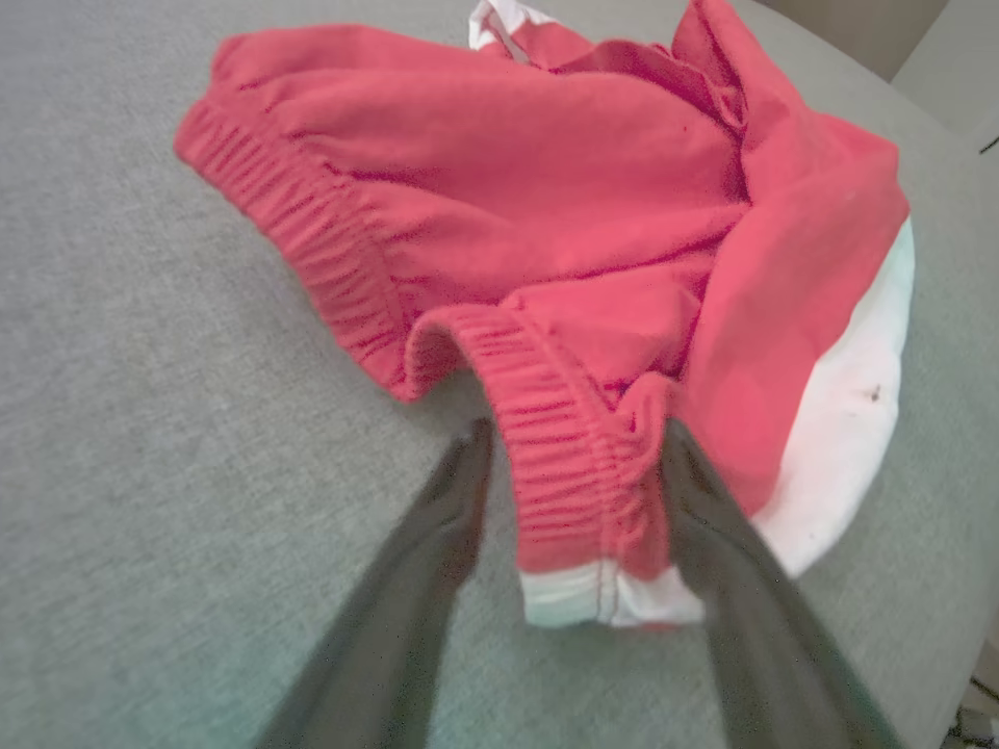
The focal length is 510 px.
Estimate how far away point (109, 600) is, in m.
0.094
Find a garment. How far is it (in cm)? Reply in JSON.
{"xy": [569, 214], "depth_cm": 16.3}
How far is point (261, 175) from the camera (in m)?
0.112
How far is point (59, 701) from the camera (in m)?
0.085
